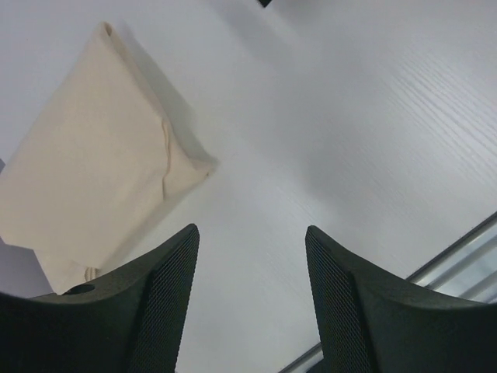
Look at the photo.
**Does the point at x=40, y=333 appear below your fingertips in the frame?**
yes

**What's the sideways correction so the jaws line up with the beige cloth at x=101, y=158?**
left 19.1 cm

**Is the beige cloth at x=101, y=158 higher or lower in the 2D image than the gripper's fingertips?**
higher

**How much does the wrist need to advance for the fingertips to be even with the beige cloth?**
19.2 cm

